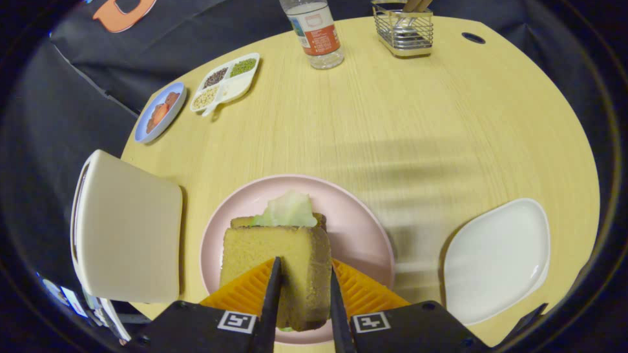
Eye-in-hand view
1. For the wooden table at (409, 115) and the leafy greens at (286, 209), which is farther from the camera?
The wooden table is the more distant one.
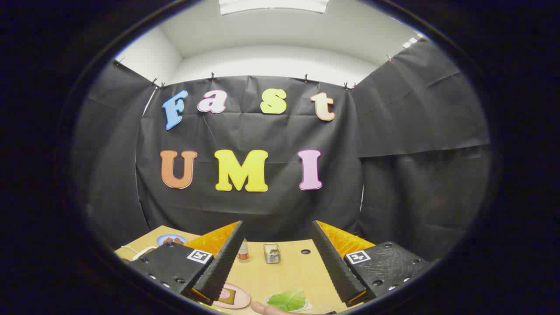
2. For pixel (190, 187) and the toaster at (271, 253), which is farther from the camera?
Pixel (190, 187) is the more distant one.
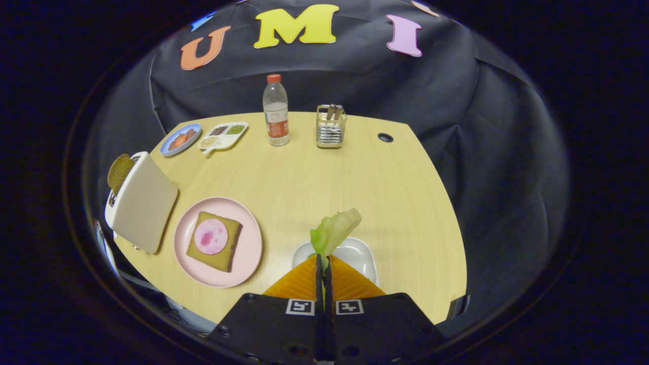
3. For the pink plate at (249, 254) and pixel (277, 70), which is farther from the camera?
Pixel (277, 70) is the more distant one.
